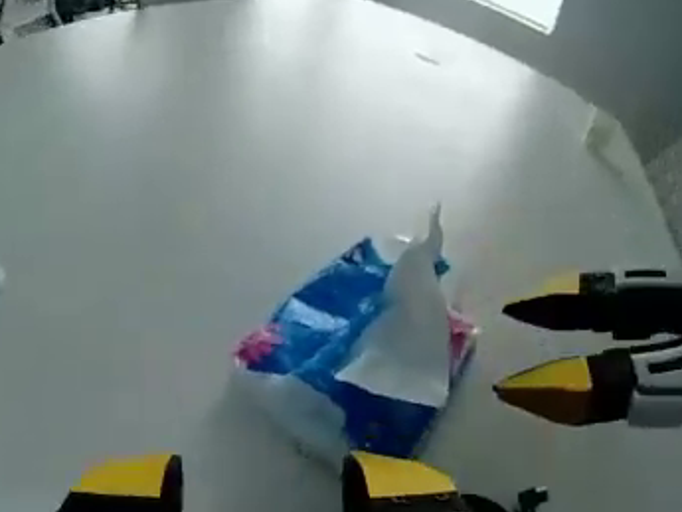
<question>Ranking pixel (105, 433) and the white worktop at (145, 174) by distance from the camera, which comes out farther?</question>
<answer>the white worktop at (145, 174)</answer>
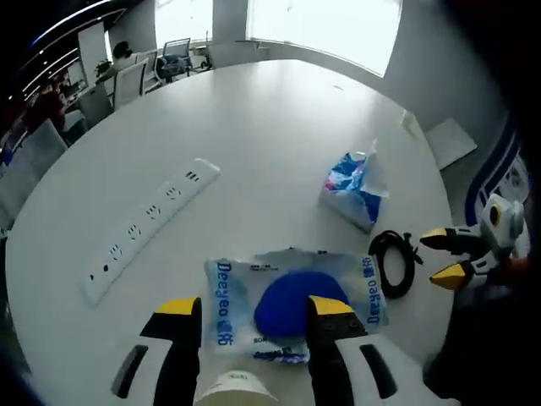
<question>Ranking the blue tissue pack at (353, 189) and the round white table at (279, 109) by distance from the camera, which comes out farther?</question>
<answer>the round white table</answer>
